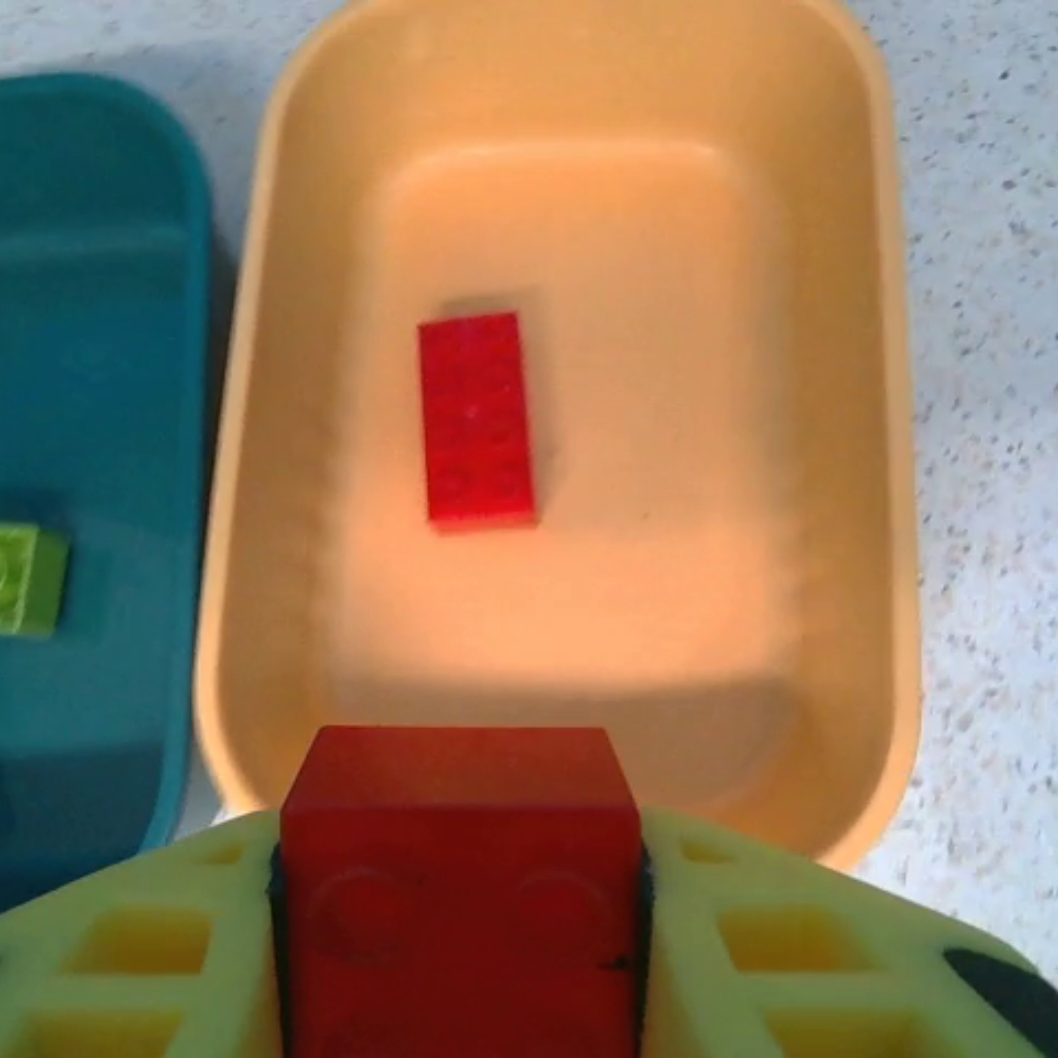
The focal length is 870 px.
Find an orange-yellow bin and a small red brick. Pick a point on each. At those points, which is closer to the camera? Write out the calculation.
Orange-yellow bin: at (668, 289), depth ≈ 27.5 cm
Small red brick: at (459, 862), depth ≈ 7.2 cm
Depths: 7.2 < 27.5
Closer to the camera: small red brick
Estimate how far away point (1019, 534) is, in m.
0.249
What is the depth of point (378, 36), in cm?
24.5
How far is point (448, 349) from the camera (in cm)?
26.0
